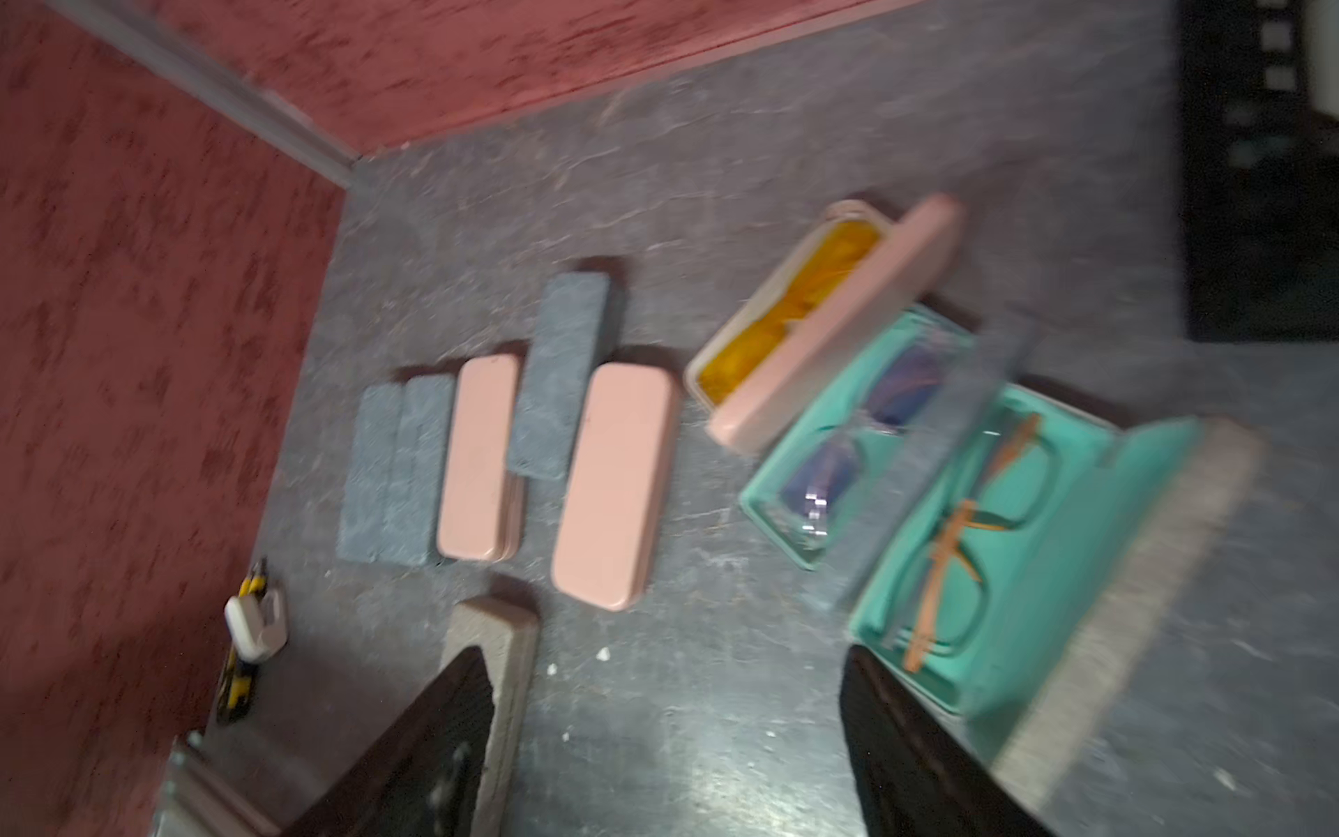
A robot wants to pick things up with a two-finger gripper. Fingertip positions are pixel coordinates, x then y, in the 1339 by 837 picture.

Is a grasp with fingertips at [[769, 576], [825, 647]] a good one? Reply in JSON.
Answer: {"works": false, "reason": "slips"}

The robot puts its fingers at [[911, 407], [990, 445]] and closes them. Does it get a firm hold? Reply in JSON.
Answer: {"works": true}

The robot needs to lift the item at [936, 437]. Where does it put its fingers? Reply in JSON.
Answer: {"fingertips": [[876, 446], [954, 499]]}

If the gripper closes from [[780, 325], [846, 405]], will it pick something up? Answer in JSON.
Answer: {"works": true}

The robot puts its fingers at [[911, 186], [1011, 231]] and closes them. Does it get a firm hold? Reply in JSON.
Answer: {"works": false, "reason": "slips"}

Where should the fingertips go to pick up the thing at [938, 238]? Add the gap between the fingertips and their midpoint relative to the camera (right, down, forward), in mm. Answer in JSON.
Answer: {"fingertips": [[792, 310], [870, 383]], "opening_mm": 62, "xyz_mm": [96, -36, 270]}

